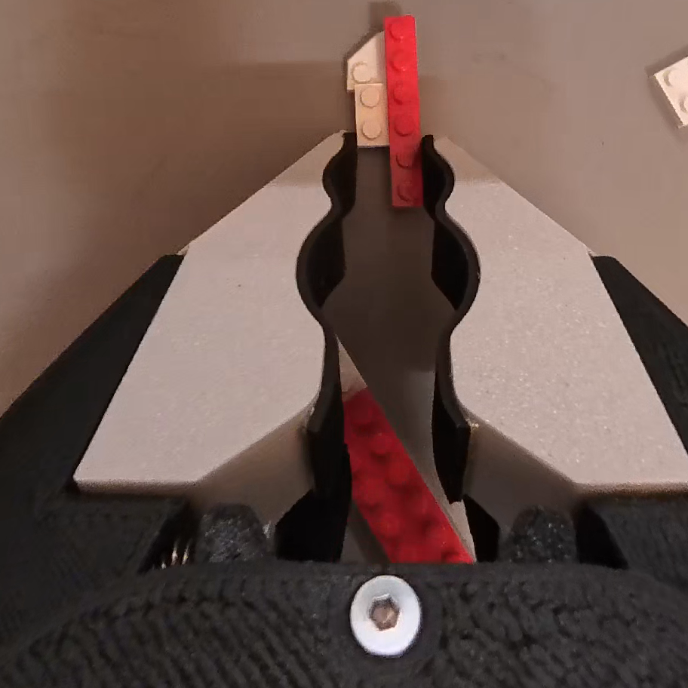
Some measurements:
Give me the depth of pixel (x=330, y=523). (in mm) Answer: It's about 162 millimetres away.
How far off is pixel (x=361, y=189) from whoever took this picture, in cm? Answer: About 15.2 centimetres.
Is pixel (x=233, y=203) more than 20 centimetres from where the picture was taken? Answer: no
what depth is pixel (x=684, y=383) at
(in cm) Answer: Looks like 7.5 centimetres.
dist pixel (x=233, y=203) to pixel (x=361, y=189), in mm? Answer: My estimate is 33 millimetres.
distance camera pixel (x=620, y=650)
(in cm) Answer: The camera is 5.4 centimetres from pixel (x=620, y=650).
